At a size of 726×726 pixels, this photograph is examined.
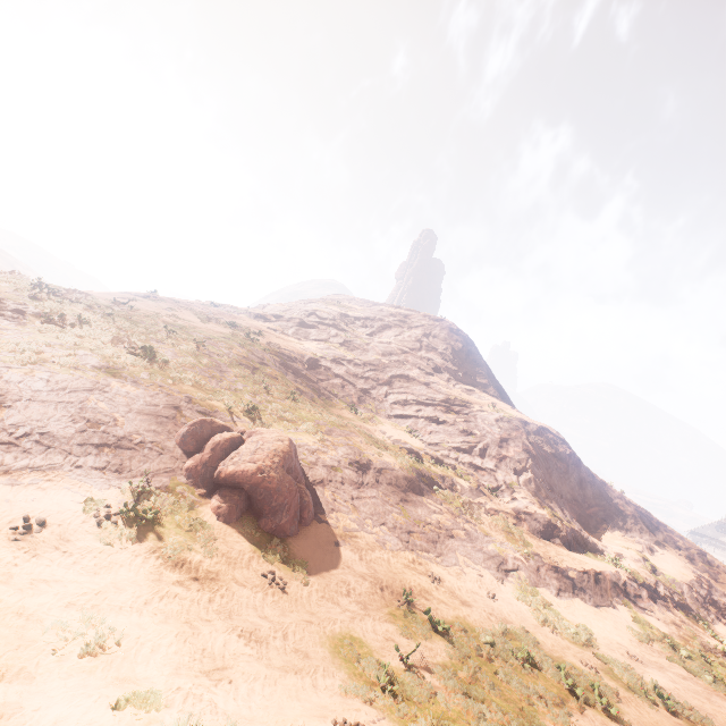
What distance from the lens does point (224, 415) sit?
16.3m

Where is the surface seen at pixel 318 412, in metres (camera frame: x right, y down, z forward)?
(-2.64, 2.90, 21.36)

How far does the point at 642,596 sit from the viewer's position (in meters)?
20.5

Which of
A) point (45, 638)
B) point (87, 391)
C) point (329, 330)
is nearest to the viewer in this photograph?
point (45, 638)

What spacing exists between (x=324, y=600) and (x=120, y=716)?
5910mm

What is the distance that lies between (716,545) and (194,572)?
10607 centimetres

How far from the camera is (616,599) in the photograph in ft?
62.3

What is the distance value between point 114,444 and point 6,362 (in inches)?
202

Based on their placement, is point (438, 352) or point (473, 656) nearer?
point (473, 656)

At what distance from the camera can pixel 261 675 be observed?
700 cm

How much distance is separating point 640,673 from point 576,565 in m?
6.89

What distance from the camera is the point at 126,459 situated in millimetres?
11859

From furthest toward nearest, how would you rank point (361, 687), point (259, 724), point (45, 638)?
point (361, 687), point (45, 638), point (259, 724)

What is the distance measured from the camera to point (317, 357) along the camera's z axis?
32688 millimetres

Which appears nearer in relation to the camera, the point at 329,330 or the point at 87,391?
the point at 87,391

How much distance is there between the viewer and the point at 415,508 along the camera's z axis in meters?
17.9

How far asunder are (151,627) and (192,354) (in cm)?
1510

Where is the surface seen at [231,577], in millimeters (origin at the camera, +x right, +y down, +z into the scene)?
(-3497, 5737, 9688)

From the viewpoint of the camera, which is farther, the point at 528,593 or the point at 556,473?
the point at 556,473

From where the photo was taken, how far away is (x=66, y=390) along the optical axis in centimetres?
1280

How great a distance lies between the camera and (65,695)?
17.5ft

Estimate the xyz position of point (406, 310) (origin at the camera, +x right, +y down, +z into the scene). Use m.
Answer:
(7.51, -9.07, 62.44)

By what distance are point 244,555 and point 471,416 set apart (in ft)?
81.6
